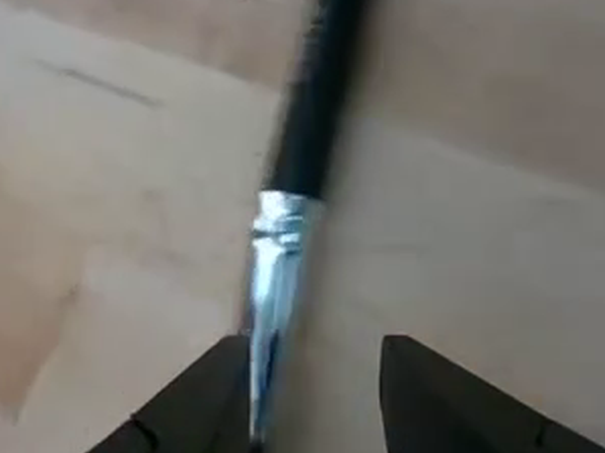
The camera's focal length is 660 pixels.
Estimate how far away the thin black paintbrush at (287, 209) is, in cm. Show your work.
Actual size ≈ 1.2 cm
Edge pixels: (259, 204), (316, 216)
Size in the image = √((316 - 259)² + (216 - 204)²) = 58 px
Depth = focal length × actual size / size in the image = 660 × 1.2 / 58 = 13.7 cm
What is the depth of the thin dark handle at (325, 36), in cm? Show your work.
Actual size ≈ 1.0 cm
Edge pixels: (306, 32), (356, 44)
Size in the image = √((356 - 306)² + (44 - 32)²) = 51 px
Depth = focal length × actual size / size in the image = 660 × 1.0 / 51 = 12.9 cm
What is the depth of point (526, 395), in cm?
11.6
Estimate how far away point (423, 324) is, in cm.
12.3
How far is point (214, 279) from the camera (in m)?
0.14
